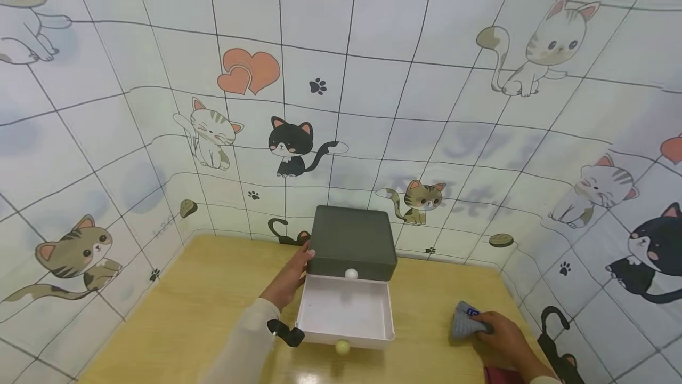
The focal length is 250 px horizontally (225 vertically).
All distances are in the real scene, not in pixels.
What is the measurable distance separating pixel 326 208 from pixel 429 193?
0.951 feet

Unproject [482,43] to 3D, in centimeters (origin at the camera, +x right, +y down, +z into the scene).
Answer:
(25.8, -29.3, 44.8)

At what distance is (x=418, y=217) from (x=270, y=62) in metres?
0.581

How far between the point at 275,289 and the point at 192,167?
40.7 centimetres

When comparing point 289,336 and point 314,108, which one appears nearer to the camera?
point 289,336

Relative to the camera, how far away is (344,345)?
1.610 feet

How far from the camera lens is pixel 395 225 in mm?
781

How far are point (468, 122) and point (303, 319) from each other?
60.7 centimetres

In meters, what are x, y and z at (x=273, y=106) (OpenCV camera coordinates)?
(-0.135, -0.205, 0.543)

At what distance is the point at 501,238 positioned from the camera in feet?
2.492

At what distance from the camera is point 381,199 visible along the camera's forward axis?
0.724m

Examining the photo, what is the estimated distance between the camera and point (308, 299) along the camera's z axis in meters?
0.587

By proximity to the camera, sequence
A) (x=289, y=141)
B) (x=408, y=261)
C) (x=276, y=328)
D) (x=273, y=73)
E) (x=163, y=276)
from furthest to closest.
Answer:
(x=408, y=261)
(x=163, y=276)
(x=289, y=141)
(x=273, y=73)
(x=276, y=328)

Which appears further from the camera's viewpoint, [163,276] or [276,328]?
[163,276]

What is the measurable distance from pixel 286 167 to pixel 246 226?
29.2cm

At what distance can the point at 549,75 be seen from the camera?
0.507 m

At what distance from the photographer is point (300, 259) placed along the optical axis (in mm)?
526

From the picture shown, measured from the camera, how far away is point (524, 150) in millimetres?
607

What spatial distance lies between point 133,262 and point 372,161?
608mm

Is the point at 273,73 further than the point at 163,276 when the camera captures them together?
No

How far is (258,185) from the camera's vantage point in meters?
0.669

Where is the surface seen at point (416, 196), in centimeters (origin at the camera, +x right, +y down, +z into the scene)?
(22.5, 1.1, 71.4)

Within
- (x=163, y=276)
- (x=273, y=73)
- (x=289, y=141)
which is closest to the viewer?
(x=273, y=73)
